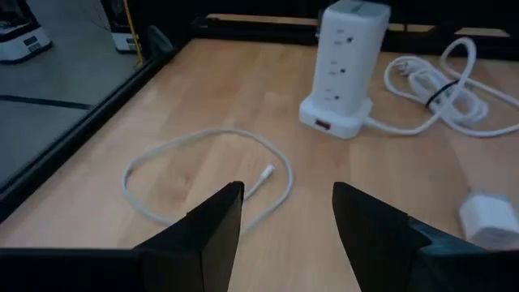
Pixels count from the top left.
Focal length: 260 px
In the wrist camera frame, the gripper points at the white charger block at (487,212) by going down.
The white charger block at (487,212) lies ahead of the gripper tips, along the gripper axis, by 0.10 meters.
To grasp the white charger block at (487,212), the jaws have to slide right.
